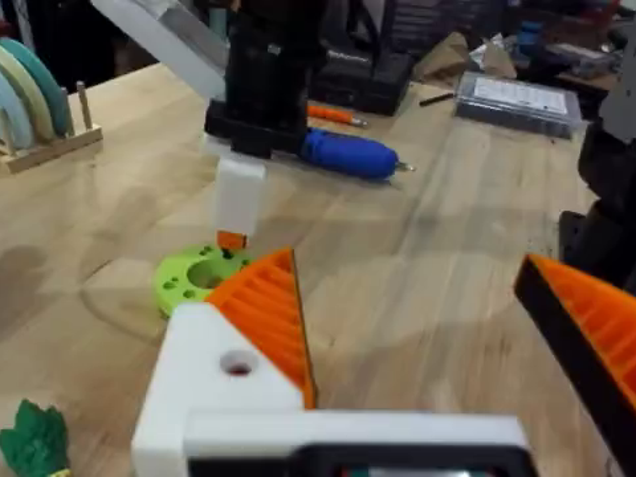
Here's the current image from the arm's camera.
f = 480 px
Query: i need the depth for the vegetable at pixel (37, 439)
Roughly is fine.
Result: Its depth is about 0.26 metres.
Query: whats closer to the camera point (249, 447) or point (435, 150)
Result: The nearer one is point (249, 447).
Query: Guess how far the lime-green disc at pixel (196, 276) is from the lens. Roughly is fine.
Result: Estimated at 0.41 metres.
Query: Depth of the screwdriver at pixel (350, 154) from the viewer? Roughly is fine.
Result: 0.58 metres, roughly.
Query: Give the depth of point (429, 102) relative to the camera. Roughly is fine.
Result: Estimated at 0.86 metres.
